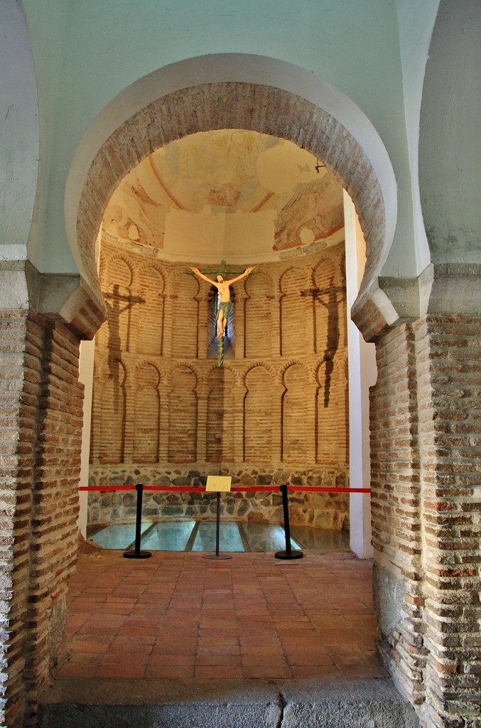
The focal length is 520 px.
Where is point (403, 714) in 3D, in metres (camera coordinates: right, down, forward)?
(1.08, 2.31, 3.39)

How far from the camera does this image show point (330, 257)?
12.5 m

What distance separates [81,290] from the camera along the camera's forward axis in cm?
375

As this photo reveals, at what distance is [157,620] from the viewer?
4.91m

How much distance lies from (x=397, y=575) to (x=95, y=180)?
12.8ft

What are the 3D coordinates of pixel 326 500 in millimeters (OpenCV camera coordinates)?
(1957, 3113, 11727)

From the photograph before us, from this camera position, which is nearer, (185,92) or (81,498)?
(185,92)

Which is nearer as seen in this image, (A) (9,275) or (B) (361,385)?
(A) (9,275)

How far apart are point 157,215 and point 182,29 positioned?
31.0ft

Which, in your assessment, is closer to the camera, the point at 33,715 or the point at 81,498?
the point at 33,715

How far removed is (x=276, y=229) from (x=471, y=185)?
996 cm

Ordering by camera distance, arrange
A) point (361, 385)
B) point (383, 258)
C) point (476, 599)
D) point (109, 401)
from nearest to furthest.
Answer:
point (476, 599) → point (383, 258) → point (361, 385) → point (109, 401)

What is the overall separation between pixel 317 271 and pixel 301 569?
7827mm

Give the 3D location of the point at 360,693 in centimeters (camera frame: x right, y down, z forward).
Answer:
(82, 225, 352)

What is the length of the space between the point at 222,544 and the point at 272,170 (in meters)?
8.62

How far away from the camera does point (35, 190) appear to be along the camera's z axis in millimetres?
3613

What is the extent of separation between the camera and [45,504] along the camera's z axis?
3590 mm

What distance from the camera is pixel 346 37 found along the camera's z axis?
405 cm

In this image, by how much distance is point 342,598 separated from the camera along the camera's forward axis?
5.61 m

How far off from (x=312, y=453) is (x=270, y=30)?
9.52 metres

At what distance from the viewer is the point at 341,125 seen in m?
4.24

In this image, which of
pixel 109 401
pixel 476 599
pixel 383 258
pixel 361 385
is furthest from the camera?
pixel 109 401

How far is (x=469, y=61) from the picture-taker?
362cm
